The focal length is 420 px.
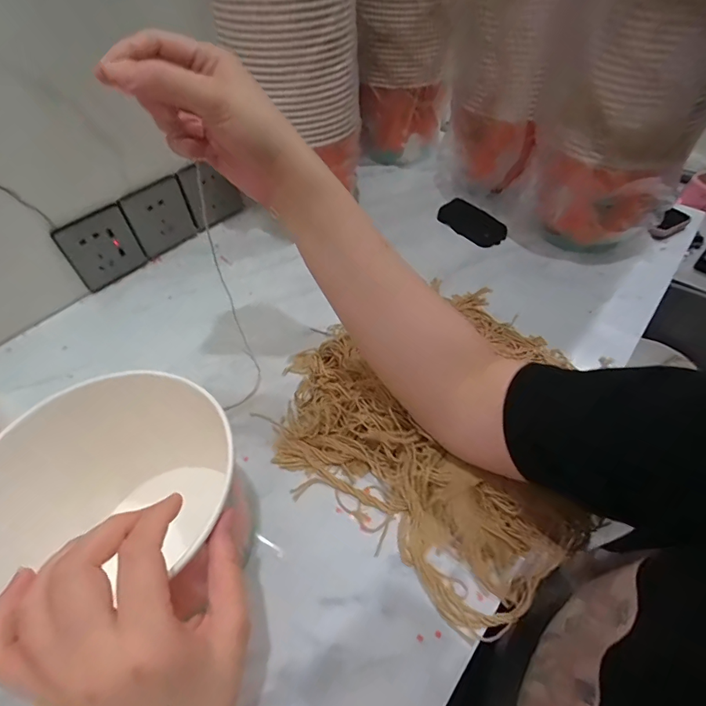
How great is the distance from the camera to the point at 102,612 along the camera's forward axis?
0.643ft

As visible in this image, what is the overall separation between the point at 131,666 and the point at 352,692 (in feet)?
0.580

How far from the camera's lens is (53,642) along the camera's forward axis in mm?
193

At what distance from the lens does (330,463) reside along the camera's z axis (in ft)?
1.299

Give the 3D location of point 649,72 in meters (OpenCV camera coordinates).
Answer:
(0.343, -0.324, 0.476)

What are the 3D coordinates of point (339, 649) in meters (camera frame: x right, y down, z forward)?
(-0.010, 0.223, 0.312)

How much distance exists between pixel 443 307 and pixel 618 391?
0.473 feet

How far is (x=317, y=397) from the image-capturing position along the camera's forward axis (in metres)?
0.429

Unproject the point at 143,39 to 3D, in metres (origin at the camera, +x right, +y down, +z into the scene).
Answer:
(-0.127, -0.192, 0.263)

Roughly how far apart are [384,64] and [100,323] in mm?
546

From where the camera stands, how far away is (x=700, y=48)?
41.4cm

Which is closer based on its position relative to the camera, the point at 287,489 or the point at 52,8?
the point at 287,489

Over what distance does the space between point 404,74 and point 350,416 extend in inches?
21.47

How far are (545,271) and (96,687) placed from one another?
0.589m

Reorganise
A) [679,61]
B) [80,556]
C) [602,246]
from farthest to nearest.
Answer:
[602,246] → [679,61] → [80,556]

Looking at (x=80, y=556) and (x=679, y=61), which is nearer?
(x=80, y=556)

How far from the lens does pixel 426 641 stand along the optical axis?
31.1cm

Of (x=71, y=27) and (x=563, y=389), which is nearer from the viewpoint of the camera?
(x=563, y=389)

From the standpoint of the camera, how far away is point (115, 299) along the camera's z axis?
56.7 cm

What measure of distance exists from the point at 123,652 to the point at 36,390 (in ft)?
1.259

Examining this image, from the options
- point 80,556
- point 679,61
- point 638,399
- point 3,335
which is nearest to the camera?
point 80,556

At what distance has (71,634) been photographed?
194 millimetres

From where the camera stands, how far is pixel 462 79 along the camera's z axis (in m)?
0.572
